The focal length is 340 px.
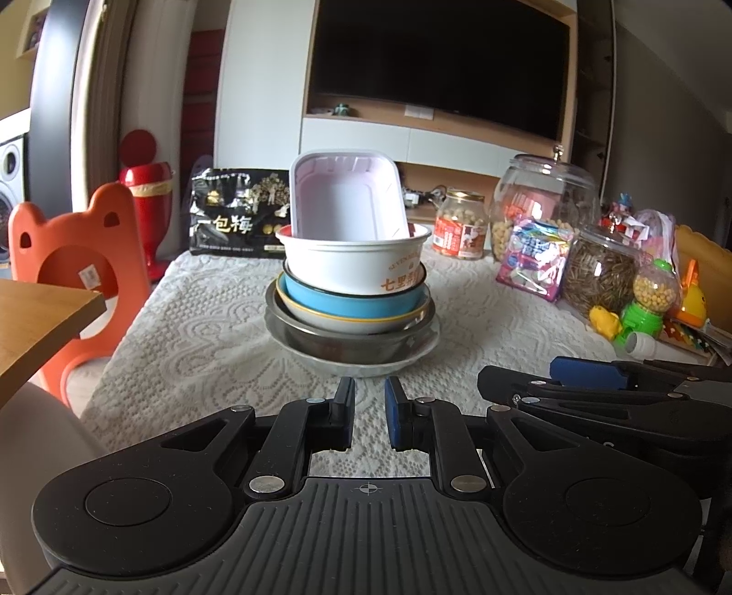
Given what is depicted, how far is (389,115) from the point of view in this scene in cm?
178.3

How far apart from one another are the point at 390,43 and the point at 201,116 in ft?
3.707

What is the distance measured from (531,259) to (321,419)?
585 millimetres

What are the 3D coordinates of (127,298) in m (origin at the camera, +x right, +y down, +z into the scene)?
(-0.492, -0.007, 0.578)

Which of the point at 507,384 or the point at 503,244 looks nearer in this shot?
the point at 507,384

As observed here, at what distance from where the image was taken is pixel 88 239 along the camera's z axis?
18.82 inches

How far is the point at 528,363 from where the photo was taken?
0.375 m

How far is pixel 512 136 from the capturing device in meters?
1.913

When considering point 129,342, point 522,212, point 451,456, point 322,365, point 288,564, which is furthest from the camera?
point 522,212

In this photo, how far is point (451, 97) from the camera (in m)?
1.725

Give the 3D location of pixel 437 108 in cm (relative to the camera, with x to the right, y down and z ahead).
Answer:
(41.2, -113.3, 174.8)

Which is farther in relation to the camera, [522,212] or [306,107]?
[306,107]

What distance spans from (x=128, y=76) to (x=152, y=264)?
3.269 ft

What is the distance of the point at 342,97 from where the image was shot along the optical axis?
1662 mm

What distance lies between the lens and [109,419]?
218 millimetres

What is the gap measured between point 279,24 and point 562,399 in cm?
194.4

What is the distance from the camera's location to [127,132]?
1.224 m

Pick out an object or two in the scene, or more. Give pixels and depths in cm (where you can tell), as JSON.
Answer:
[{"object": "black bag", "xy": [238, 215], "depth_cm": 57.2}, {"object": "orange bear chair", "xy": [78, 256], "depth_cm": 50.9}, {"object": "lace tablecloth", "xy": [192, 330]}, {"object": "blue bowl", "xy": [348, 302], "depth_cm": 28.3}, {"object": "white plate", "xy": [411, 356], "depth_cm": 30.5}, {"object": "pink rectangular tray", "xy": [348, 201], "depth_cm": 37.6}]
